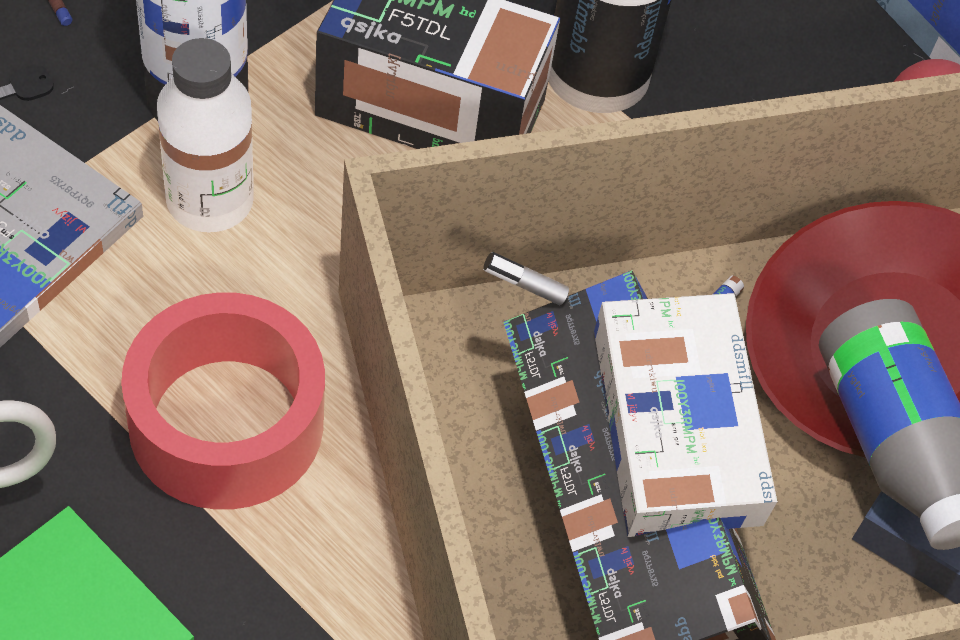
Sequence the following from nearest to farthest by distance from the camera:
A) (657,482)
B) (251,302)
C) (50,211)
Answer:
1. (657,482)
2. (251,302)
3. (50,211)

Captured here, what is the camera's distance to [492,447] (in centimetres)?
93.2

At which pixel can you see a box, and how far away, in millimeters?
(433,68), 977 millimeters

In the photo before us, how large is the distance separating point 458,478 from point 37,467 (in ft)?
0.700

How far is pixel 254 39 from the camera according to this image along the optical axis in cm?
107.4

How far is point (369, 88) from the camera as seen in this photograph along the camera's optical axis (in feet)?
3.307

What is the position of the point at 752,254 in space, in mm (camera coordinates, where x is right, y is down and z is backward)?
(157, -38, -1016)

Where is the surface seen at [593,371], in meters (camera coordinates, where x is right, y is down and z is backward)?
(0.056, 0.025, -0.867)

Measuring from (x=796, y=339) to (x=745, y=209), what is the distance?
81 mm

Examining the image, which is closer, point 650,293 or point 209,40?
point 209,40

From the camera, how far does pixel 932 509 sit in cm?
84.6

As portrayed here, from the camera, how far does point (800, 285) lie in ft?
3.199

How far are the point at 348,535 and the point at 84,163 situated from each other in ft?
0.884

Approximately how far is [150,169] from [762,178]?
1.141ft

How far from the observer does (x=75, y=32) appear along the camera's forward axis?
1064mm

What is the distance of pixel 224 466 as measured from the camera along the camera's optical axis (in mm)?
863

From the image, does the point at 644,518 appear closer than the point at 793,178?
Yes

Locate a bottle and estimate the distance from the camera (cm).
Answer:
(206, 139), 92.5 cm

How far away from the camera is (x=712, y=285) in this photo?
3.287ft
